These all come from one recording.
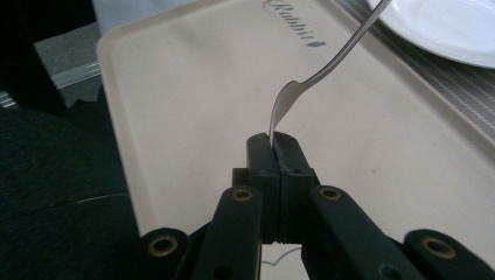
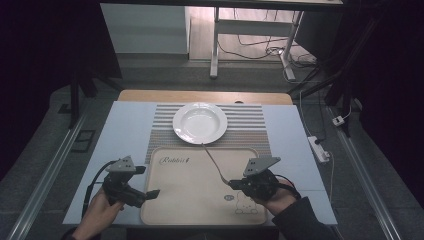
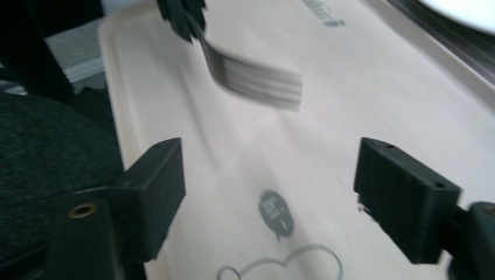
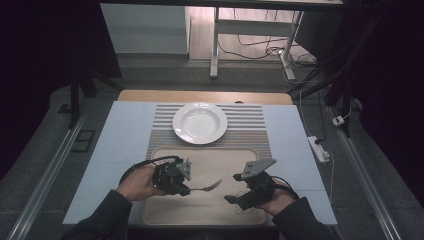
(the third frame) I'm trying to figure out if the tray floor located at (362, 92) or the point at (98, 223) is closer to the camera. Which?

The point at (98, 223).

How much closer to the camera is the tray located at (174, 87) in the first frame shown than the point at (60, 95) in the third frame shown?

16.9 cm.

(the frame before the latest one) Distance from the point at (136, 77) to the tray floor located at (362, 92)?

20.1 cm.

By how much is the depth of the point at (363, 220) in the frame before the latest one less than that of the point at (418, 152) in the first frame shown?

4.6 cm.

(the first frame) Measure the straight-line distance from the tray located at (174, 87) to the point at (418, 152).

22.5 cm.

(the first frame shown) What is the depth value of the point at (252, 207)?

6.8 cm.

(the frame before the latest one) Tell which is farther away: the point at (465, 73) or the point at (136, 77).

The point at (136, 77).

